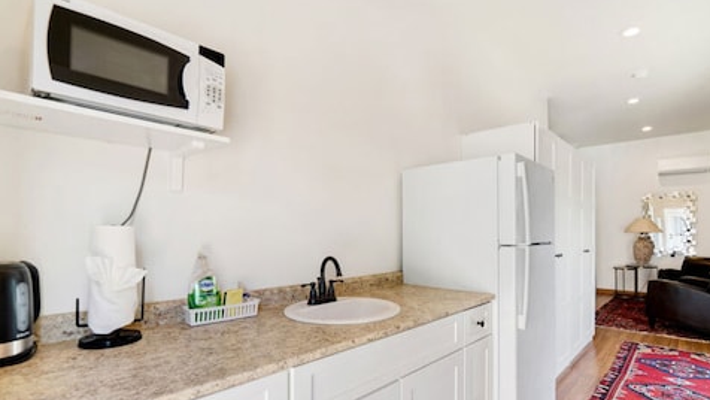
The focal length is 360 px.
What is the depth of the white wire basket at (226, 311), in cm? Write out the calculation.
Edges: (184, 317), (258, 306)
Physical span ≈ 28.1 cm
Span in the image = √((258 - 184)² + (317 - 306)²) = 75 px
Distance from the camera = focal length × physical span / span in the image = 360 × 28.1 / 75 = 134.9 cm
